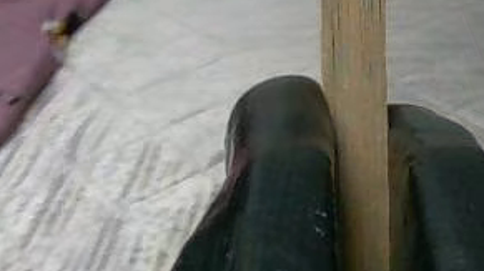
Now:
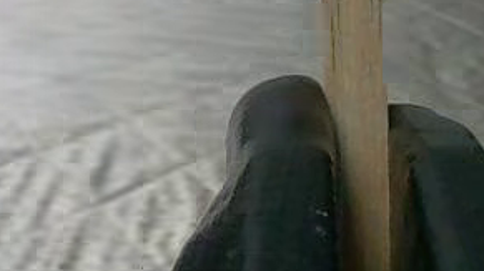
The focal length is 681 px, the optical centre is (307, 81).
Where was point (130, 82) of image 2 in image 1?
[436, 81]
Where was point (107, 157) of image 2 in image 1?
hidden
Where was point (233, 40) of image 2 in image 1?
out of view
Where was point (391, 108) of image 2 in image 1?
on the gripper
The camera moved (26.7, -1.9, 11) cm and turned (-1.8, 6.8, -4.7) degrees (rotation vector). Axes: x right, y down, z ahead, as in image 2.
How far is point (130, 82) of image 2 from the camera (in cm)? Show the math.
In image 1: (436, 81)
Lens distortion: small
With the camera's turn undone = (436, 81) rotated by (1.8, -6.8, 4.7) degrees = (354, 67)
Shift in x = 354 - 130 = 224 px
Pixels from centre = 354 - 307 = 47 px
Depth = (focal length * move right - pixels from centre * move ahead) / shift = (681 * 26.7 - 47 * 11) / 224 = (18182.7 - 517) / 224 = 17665.7 / 224 = 78.9 cm
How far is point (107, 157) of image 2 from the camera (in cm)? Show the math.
In image 1: hidden, so can't triangulate
Estimated depth: about 67.1 cm
